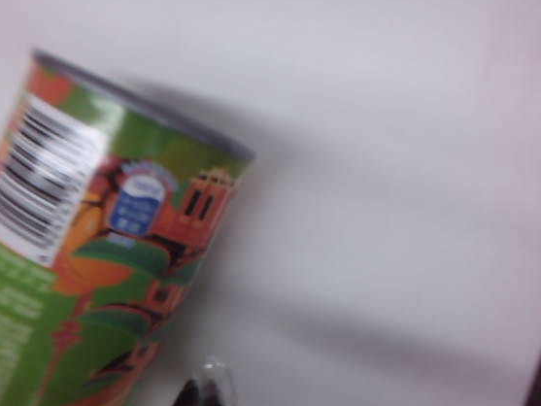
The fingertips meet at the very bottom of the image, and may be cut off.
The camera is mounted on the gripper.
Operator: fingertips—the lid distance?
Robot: About 6.3 cm.
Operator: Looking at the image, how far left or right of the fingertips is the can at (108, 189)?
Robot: Left: 2.1 cm.
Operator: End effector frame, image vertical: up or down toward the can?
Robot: Up.
